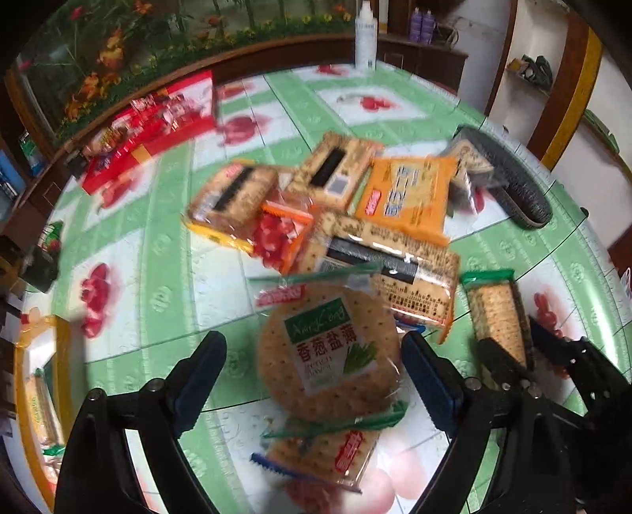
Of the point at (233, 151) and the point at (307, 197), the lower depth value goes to the point at (307, 197).
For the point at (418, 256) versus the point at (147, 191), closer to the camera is the point at (418, 256).
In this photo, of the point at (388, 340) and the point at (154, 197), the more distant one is the point at (154, 197).
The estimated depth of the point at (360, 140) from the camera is 22.5 cm.
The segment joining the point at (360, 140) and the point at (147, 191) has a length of 26.4 cm.
